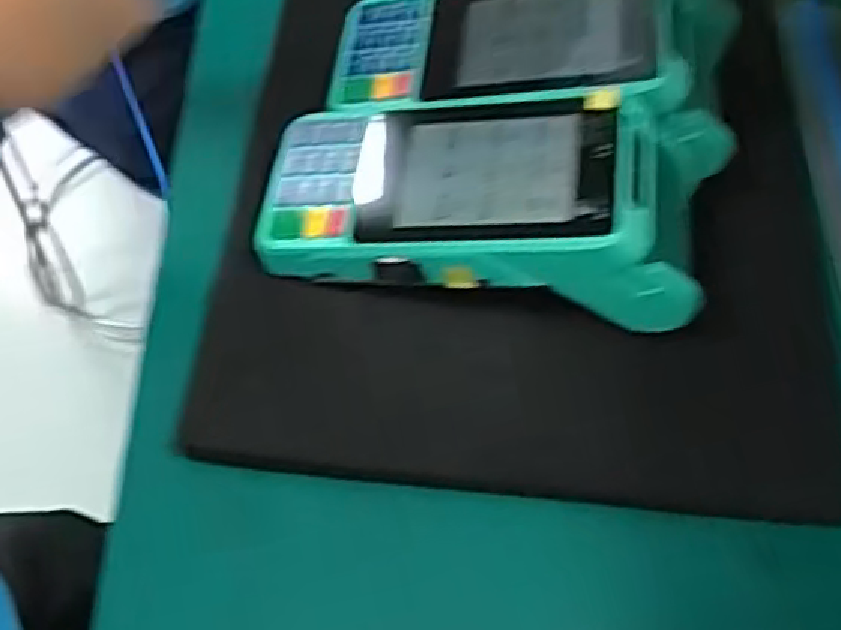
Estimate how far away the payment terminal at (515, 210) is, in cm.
35.6
